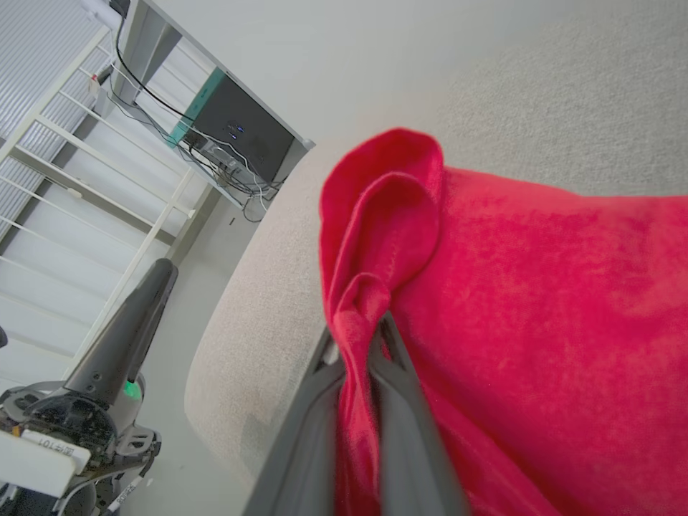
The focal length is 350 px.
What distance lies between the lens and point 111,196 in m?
2.45

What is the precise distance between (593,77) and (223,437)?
426 mm

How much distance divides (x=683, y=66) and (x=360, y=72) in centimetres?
72.4

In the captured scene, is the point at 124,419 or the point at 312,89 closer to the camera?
the point at 124,419

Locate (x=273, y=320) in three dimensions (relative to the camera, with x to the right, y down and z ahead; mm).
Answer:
(-75, 66, 372)

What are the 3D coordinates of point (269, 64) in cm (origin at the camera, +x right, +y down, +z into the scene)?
(-18.4, -47.8, 91.7)

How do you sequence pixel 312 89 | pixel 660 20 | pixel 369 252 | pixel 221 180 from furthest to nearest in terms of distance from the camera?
pixel 221 180 > pixel 312 89 > pixel 660 20 > pixel 369 252

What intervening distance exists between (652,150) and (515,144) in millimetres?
87

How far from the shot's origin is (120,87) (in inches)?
56.42

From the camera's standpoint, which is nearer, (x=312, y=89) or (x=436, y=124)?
(x=436, y=124)

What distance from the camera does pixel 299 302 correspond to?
349 mm

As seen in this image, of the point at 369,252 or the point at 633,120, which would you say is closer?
the point at 369,252

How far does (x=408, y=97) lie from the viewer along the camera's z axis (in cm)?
45.6

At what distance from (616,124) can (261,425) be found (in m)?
0.34

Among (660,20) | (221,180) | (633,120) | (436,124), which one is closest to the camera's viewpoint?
(633,120)

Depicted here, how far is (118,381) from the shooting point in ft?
0.59

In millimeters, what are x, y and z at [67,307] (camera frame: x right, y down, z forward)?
(-1843, 327, 2356)

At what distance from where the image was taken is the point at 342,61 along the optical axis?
824 mm

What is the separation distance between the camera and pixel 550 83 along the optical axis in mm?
265

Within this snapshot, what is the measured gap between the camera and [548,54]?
29.1 cm

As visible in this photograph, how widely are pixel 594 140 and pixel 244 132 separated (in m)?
1.87

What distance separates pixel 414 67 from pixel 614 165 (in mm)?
663

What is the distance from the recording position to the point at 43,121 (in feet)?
6.92
